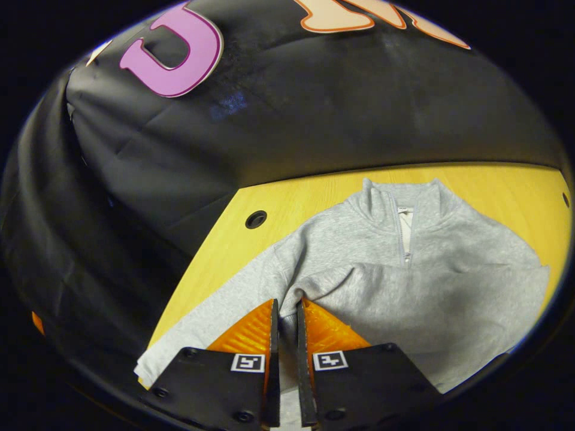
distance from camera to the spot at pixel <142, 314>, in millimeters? 477 millimeters
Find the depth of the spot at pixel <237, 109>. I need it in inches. 12.7 inches
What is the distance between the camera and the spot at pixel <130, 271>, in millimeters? 548 millimeters
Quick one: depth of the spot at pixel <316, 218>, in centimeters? 33.2 centimeters
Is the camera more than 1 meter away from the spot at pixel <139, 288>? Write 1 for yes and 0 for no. 0
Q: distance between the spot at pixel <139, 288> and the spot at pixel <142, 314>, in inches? 4.8 inches
